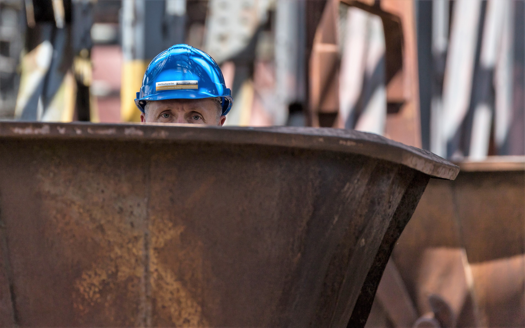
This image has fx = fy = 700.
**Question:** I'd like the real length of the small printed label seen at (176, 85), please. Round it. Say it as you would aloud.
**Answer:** ten centimetres

